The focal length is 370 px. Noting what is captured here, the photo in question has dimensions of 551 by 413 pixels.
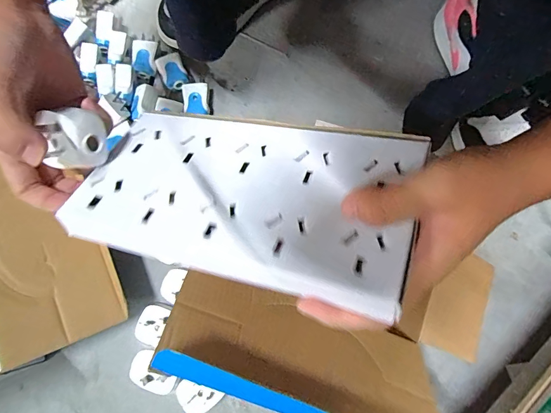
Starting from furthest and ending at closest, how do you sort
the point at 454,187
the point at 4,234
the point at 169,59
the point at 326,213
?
the point at 169,59
the point at 4,234
the point at 326,213
the point at 454,187

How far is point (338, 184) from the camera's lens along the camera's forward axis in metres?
0.219

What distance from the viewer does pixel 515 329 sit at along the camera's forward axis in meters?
0.418

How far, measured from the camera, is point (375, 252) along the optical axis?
0.186 m

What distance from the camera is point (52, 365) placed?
38.6 centimetres

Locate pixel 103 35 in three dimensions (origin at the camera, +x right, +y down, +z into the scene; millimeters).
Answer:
(-210, -209, 452)

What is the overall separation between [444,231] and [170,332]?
0.171 metres

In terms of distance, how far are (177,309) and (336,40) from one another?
16.13 inches

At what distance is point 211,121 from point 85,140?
85 millimetres

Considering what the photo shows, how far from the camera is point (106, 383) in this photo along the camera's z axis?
0.388m

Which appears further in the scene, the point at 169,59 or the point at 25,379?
the point at 169,59

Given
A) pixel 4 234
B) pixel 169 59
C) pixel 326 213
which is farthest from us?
pixel 169 59

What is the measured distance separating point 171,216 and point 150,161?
0.055 metres

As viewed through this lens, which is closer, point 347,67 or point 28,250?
point 28,250

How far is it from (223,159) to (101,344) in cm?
27.7

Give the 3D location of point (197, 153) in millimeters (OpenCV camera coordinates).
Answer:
(-54, -37, 255)

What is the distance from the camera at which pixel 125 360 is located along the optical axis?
392 millimetres

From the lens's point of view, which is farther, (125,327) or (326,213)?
(125,327)

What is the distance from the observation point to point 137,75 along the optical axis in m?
0.456

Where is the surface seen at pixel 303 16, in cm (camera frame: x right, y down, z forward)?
(3.8, -25.5, 49.7)

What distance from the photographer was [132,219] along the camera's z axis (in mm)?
228

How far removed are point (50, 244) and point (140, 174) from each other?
193 millimetres

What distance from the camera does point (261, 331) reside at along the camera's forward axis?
267 mm
